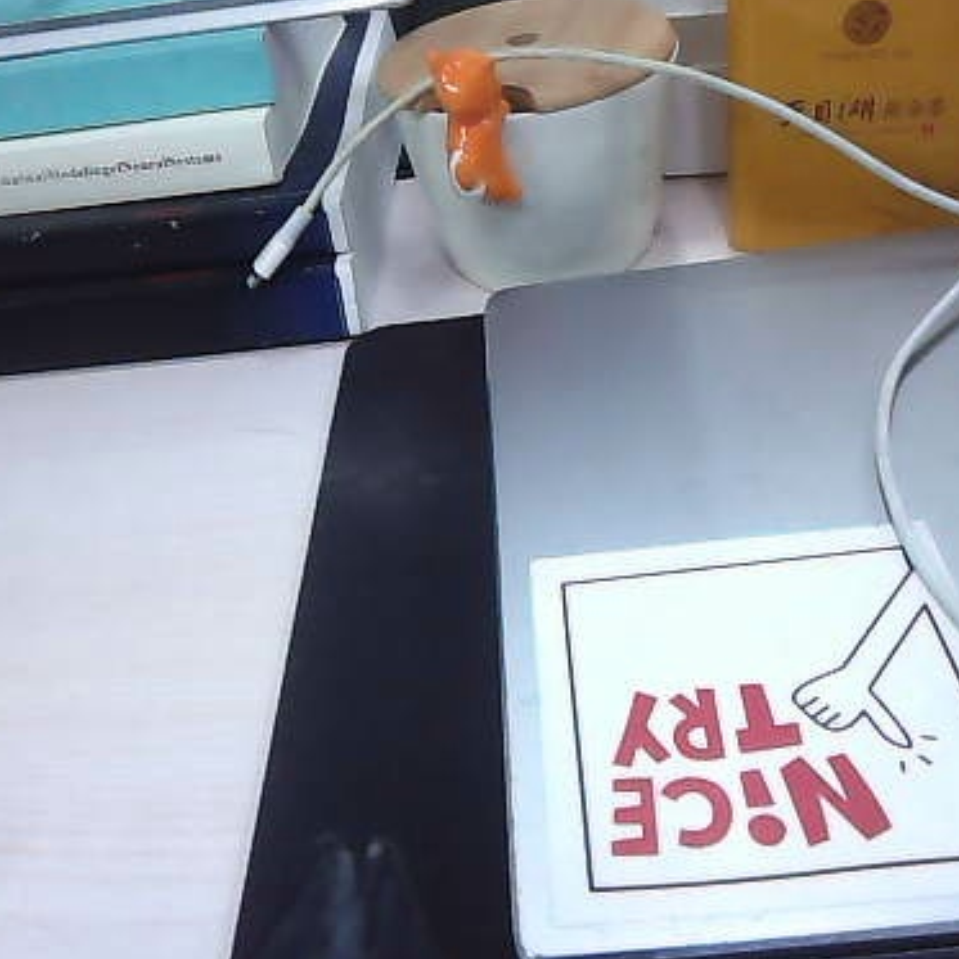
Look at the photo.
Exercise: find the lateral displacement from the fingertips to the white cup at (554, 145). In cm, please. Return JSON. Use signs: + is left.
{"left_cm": -2.8}

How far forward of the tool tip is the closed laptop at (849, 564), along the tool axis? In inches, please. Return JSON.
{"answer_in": 5.8}

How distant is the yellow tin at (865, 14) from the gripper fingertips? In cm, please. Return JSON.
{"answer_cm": 34.7}

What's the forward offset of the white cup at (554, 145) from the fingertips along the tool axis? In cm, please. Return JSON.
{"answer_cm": 30.8}

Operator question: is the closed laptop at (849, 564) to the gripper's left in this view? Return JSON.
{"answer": false}

